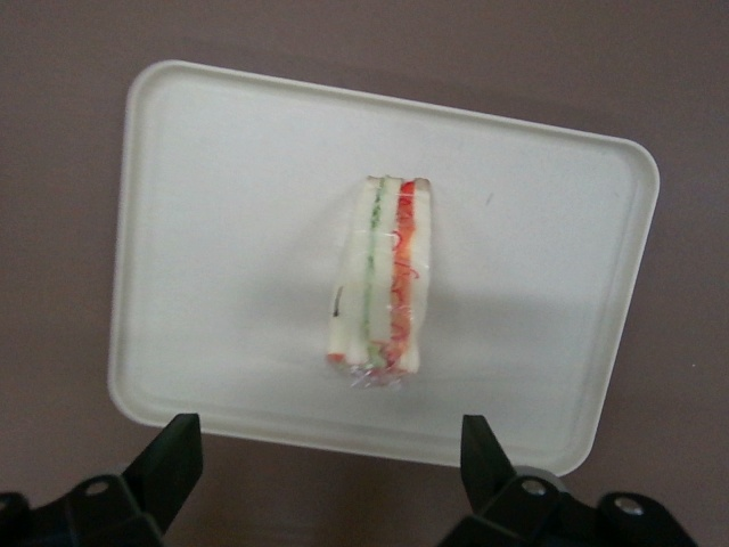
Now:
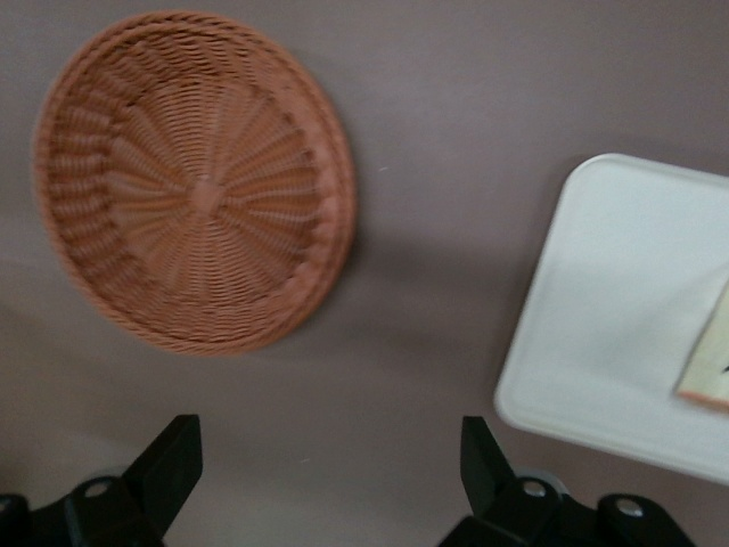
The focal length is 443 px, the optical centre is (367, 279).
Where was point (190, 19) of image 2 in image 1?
out of view
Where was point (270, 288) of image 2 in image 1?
out of view
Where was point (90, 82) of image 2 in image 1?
out of view
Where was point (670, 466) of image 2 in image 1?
[349, 454]
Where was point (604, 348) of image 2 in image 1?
[234, 313]
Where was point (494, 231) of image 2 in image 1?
[64, 176]
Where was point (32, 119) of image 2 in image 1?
out of view
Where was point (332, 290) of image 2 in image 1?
out of view
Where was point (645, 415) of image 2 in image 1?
[304, 393]
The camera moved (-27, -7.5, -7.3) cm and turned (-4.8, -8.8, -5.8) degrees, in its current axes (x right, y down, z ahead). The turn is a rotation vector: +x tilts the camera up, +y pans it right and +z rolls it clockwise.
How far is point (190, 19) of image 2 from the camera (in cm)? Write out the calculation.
Same point in image 1: out of view, so can't triangulate
Depth: about 34.5 cm
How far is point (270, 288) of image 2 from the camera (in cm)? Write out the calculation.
Same point in image 1: out of view, so can't triangulate
Depth: about 43.2 cm
